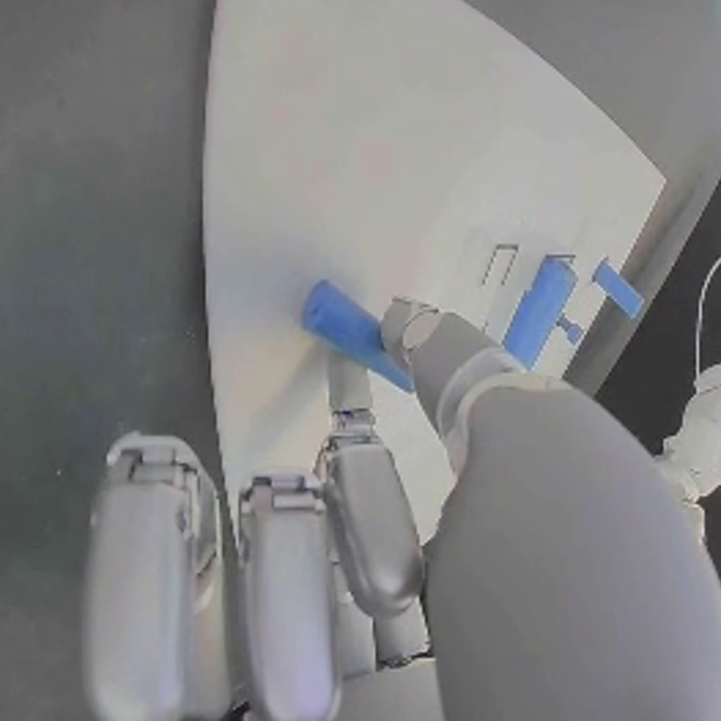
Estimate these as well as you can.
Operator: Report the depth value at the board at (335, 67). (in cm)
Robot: Estimated at 9 cm.
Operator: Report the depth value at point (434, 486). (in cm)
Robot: Estimated at 32 cm.
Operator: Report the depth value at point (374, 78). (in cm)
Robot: Estimated at 10 cm.
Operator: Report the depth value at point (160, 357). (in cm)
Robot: Estimated at 11 cm.
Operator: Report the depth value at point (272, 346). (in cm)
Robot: Estimated at 13 cm.
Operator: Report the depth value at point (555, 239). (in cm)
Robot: Estimated at 21 cm.
